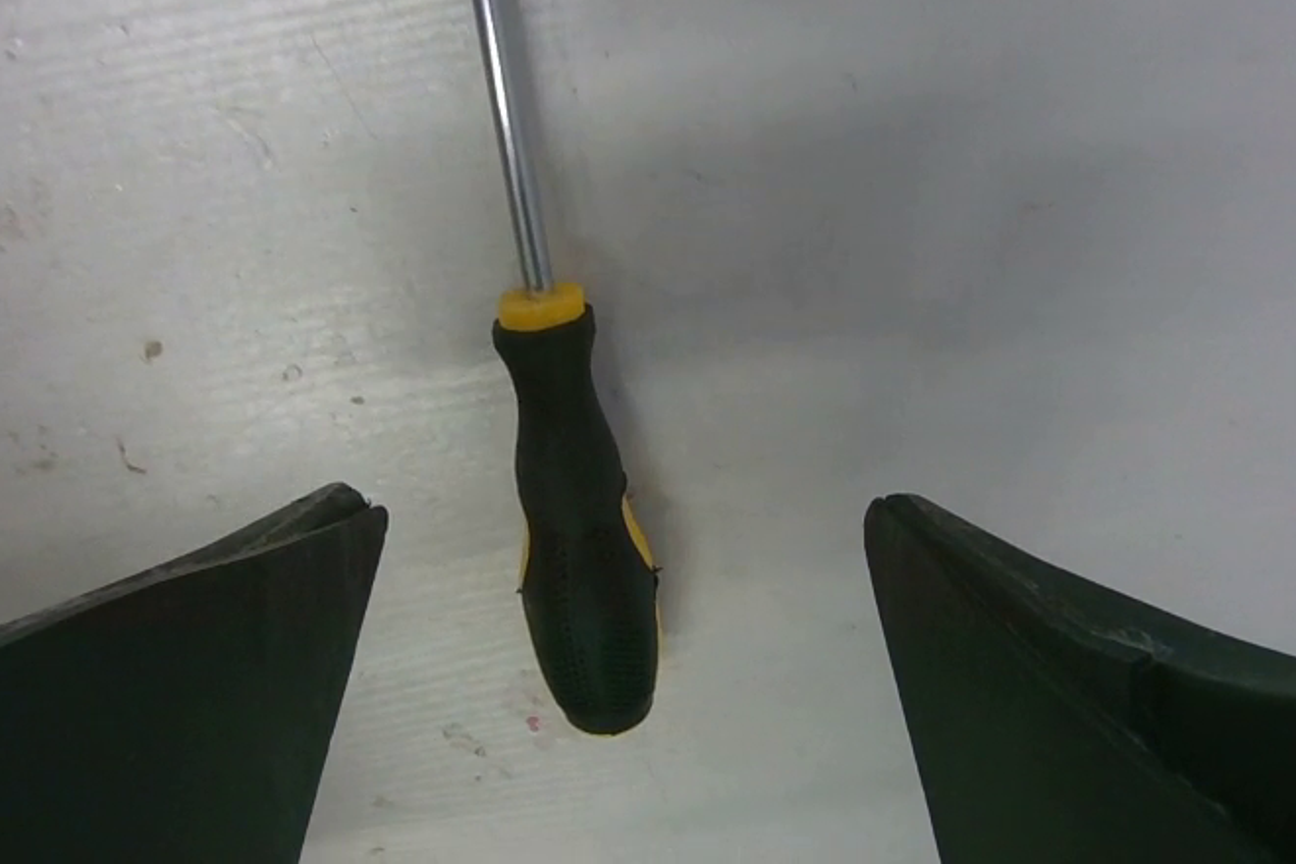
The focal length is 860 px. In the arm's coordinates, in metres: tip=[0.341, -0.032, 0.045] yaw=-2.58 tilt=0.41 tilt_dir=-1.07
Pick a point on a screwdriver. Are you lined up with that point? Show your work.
Screwdriver: pixel (586, 568)
Where the gripper would land: (614, 424)
Error right in the picture ≈ -0.006 m
Error up in the picture ≈ -0.028 m
Picture right, in the arm's axes = (cos(yaw), sin(yaw)) = (cos(-2.58), sin(-2.58)) = (-0.846, -0.533)
Picture up, in the arm's axes = (-sin(yaw), cos(yaw)) = (0.533, -0.846)
Move = error right · picture right + error up · picture up = -0.006 · (-0.846, -0.533) + (-0.028) · (0.533, -0.846) = (-0.010, 0.027) m
New position = tip + move = (0.341, -0.032) + (-0.010, 0.027) = (0.331, -0.005) m
Distance to move = √((-0.010)² + 0.027²) = 0.029 m
Lined up (within 0.02 m)? 0.029 ≥ 0.02, so no
